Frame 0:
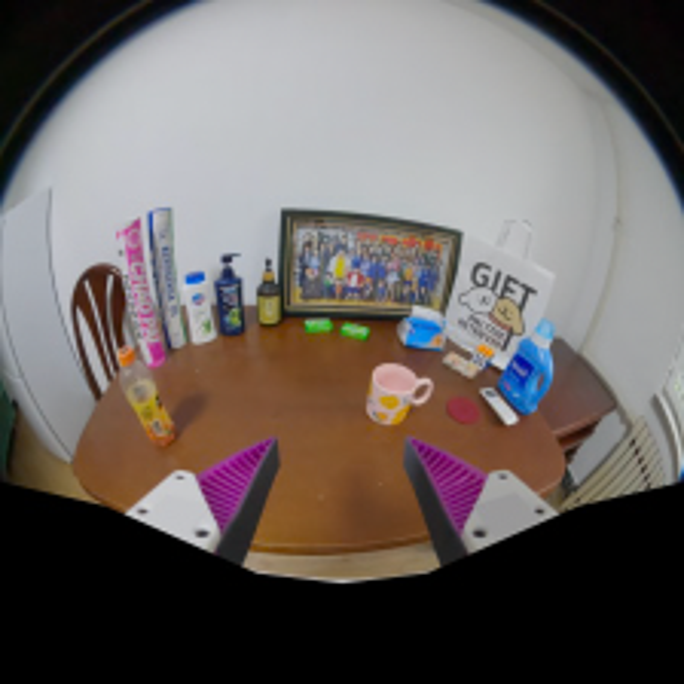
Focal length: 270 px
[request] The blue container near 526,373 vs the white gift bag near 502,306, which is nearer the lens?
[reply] the blue container
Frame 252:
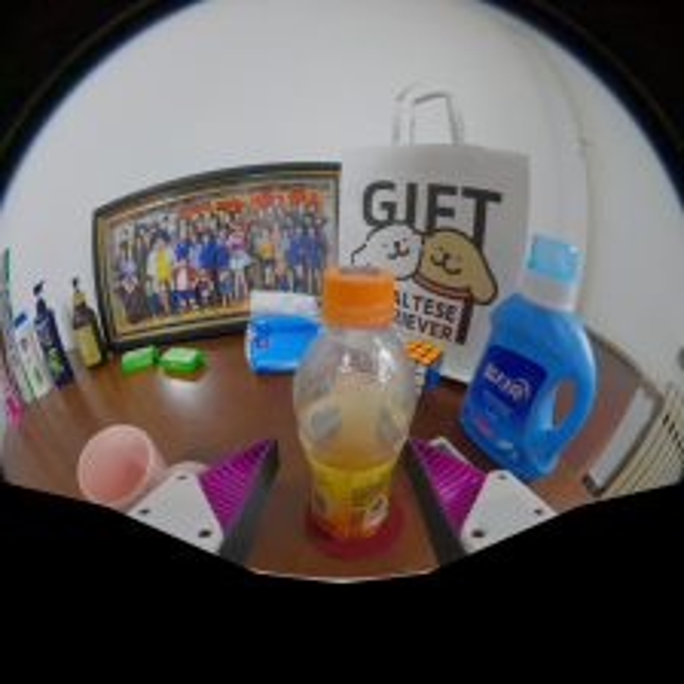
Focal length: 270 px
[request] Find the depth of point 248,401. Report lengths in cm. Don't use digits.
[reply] thirty-five centimetres
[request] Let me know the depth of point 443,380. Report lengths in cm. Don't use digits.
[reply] forty-one centimetres
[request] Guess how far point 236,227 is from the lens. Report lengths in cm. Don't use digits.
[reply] forty-eight centimetres
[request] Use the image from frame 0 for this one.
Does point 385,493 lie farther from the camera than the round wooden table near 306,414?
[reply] no
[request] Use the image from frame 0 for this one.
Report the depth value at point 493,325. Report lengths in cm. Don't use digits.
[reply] seventy-three centimetres
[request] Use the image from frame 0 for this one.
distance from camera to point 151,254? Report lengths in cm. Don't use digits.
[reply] fifty-one centimetres
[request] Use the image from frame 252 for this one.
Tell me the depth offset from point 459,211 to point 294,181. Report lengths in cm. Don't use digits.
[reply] nineteen centimetres
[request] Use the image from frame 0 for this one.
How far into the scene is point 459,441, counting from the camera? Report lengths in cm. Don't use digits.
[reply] fifty-two centimetres
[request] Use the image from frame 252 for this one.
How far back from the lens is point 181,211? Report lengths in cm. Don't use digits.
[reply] forty-three centimetres
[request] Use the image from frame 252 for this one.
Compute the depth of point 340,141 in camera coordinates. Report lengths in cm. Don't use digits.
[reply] fifty-one centimetres
